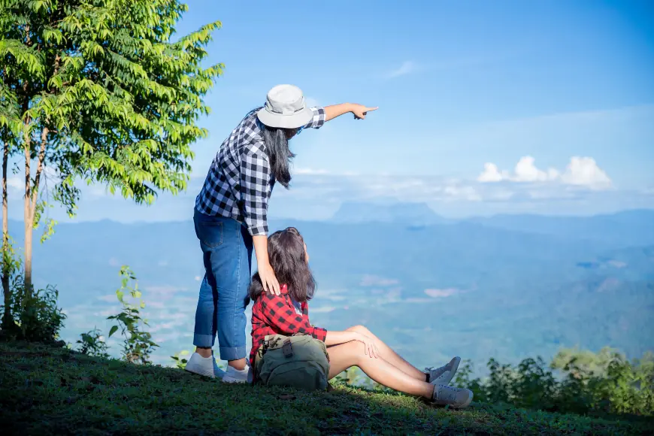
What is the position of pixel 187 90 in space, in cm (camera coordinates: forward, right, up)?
(834, -194, 177)

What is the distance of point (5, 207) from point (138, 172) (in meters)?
1.68

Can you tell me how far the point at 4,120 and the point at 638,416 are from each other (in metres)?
7.46

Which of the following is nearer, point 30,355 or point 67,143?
point 30,355

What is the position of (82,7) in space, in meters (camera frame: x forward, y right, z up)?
(7.51, -3.06, 2.64)

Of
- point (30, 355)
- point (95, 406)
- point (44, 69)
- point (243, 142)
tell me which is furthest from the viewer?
point (44, 69)

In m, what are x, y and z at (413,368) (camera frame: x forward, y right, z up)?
(4.05, 0.58, -1.02)

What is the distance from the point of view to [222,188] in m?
3.82

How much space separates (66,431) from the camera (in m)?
2.65

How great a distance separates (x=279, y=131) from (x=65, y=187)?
5.73 meters

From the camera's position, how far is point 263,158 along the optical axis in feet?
12.0

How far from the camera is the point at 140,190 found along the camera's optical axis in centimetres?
822

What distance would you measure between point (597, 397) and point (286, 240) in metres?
4.19

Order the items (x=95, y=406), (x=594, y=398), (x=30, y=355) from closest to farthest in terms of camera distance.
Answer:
1. (x=95, y=406)
2. (x=30, y=355)
3. (x=594, y=398)

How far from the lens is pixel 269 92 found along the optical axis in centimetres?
374

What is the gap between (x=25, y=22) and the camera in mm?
7176

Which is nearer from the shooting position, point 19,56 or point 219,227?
point 219,227

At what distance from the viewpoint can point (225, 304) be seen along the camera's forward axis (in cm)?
391

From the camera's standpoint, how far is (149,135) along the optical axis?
8.16m

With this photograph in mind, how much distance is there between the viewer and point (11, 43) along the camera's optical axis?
6945 mm

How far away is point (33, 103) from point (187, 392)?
5.37 metres

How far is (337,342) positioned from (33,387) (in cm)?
183

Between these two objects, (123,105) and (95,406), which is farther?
(123,105)
